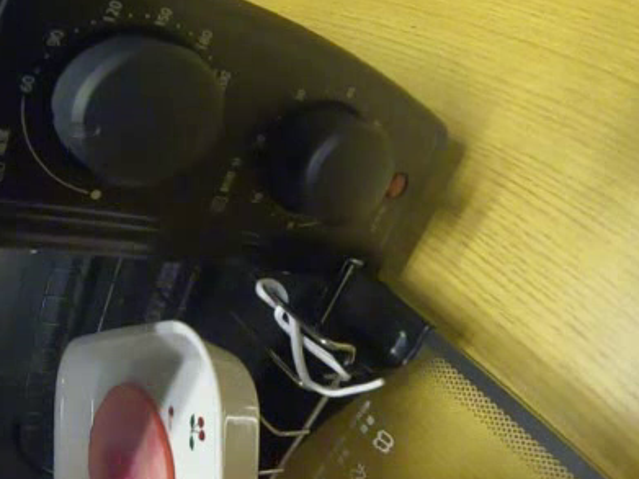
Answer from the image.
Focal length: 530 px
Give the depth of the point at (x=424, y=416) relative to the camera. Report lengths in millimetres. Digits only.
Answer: 190
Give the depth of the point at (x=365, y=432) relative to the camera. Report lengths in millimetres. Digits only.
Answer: 204
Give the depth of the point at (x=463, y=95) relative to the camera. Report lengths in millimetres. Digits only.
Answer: 211
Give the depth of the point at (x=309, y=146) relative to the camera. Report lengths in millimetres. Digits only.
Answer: 134
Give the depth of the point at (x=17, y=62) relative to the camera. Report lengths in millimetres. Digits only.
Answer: 93
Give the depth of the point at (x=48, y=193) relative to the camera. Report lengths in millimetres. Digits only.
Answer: 109
